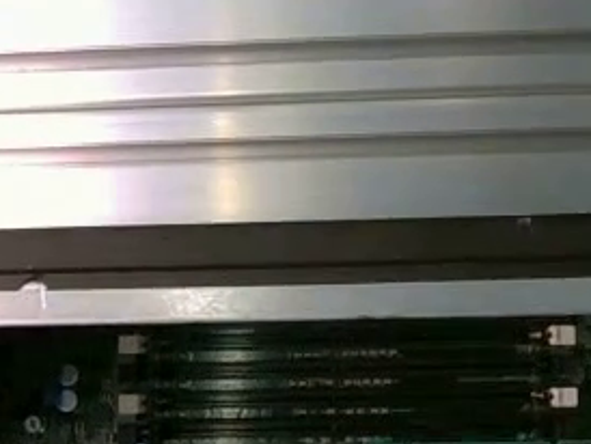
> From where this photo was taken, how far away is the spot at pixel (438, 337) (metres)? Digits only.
0.299
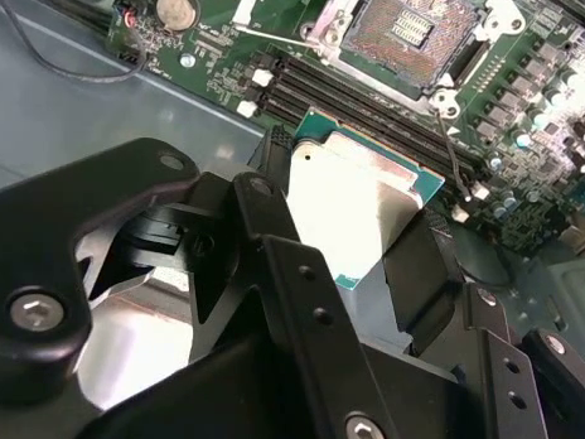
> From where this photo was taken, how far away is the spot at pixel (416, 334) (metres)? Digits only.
0.131
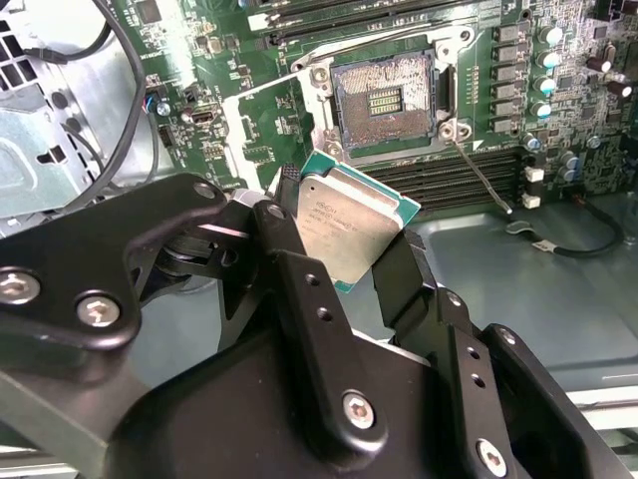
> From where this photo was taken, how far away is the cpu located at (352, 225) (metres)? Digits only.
0.149
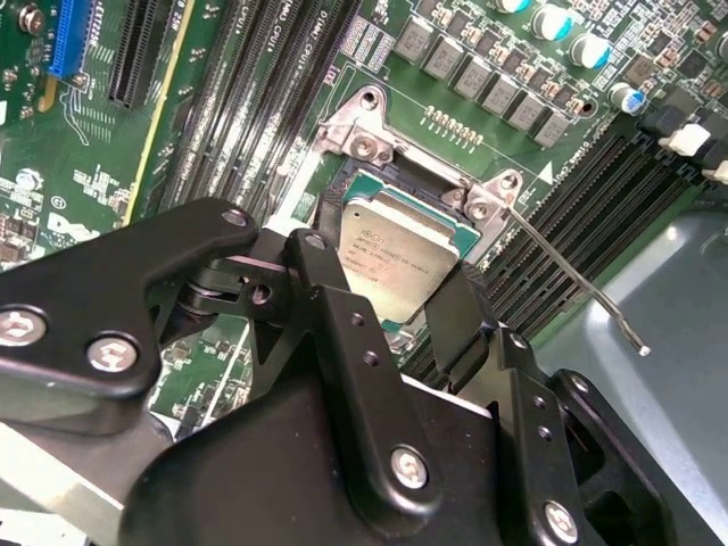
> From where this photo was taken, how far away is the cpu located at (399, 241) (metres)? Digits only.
0.146
